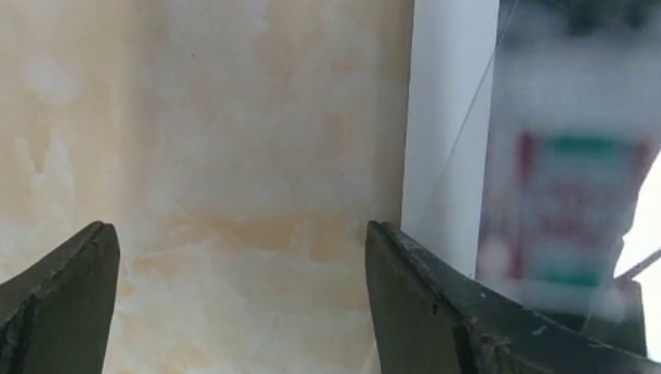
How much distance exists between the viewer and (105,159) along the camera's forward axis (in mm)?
168

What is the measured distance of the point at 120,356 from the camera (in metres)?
0.183

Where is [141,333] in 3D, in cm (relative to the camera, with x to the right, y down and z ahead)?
(-5.4, 4.2, 17.9)

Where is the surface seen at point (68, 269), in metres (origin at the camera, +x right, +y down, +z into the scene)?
(-0.045, 0.014, 0.106)

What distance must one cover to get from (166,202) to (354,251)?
0.051m

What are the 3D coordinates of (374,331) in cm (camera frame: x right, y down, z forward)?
(1.0, 3.5, 16.0)

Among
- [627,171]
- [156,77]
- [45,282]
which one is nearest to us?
[45,282]

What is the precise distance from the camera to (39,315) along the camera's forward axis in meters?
0.089

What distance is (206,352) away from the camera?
0.175 m

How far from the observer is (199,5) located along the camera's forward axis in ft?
0.498

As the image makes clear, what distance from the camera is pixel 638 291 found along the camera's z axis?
141 mm

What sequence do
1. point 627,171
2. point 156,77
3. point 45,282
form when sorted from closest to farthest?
1. point 45,282
2. point 627,171
3. point 156,77

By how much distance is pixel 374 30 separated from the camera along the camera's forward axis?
0.471 feet

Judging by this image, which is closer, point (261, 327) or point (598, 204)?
point (598, 204)

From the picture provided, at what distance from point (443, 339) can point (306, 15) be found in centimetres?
8.1

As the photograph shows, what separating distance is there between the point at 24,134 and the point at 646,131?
0.504ft

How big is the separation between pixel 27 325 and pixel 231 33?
0.089m

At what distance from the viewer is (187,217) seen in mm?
166

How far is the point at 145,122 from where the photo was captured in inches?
6.41

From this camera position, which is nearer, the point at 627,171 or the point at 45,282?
the point at 45,282

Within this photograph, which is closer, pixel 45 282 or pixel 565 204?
pixel 45 282

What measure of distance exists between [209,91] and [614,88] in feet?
0.290

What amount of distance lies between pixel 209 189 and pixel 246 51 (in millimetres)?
37
